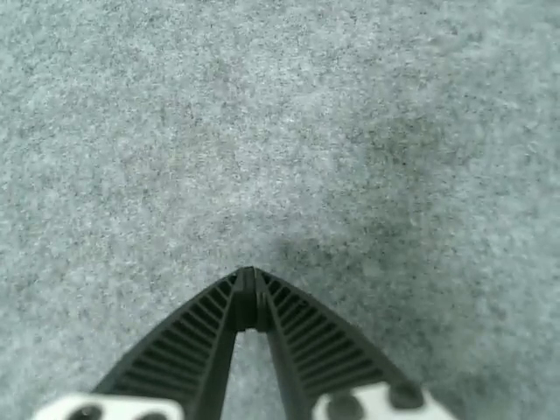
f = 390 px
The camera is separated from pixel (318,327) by 3.9 inches.
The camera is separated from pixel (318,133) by 7.1 inches.
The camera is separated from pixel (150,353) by 3.6 inches.
